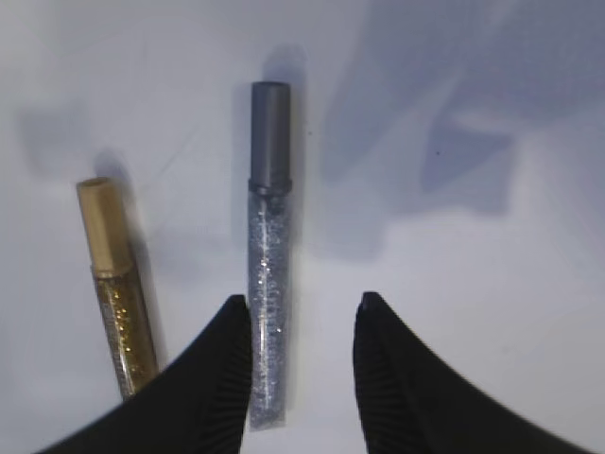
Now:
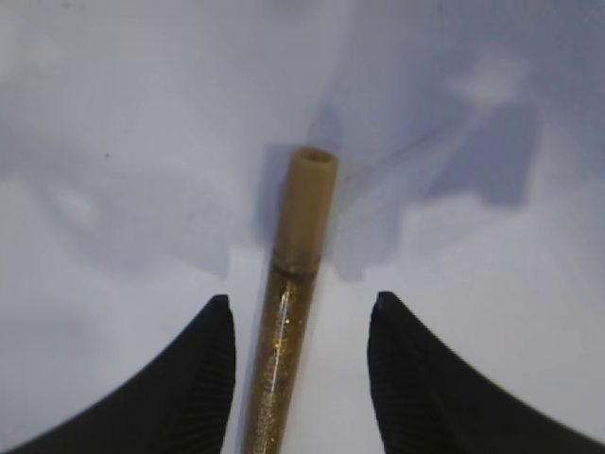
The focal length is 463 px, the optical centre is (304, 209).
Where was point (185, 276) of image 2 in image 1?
[56, 294]
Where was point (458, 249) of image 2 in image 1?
[241, 235]
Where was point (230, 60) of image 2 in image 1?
[31, 122]
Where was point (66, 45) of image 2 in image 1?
out of view
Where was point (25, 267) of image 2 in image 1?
out of view
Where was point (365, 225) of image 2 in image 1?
[167, 228]
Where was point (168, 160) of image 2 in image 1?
[15, 203]
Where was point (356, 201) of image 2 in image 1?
[153, 210]
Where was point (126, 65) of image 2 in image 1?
out of view
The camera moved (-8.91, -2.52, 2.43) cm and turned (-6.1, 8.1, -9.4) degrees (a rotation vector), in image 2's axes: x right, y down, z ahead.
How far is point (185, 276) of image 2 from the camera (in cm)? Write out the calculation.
Same point in image 1: (56, 294)
Lens distortion: small
Without the rotation = (56, 294) rotated by (6.1, -8.1, 9.4) degrees = (-40, 199)
Disparity in x = -40 - 185 = -225 px
Pixels from centre = -40 - 304 = -344 px
Depth = (focal length * move right - pixels from centre * move ahead) / disparity = (463 * (-8.91) - (-344) * 2.43) / (-225) = (-4125.33 - (-835.92)) / (-225) = -3289.41 / (-225) = 14.6 cm
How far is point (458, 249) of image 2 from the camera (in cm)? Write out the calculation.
Same point in image 1: (241, 235)
Lens distortion: small
Without the rotation = (241, 235) rotated by (6.1, -8.1, 9.4) degrees = (173, 169)
Disparity in x = 173 - 458 = -285 px
Pixels from centre = 173 - 304 = -131 px
Depth = (focal length * move right - pixels from centre * move ahead) / disparity = (463 * (-8.91) - (-131) * 2.43) / (-285) = (-4125.33 - (-318.33)) / (-285) = -3807 / (-285) = 13.4 cm
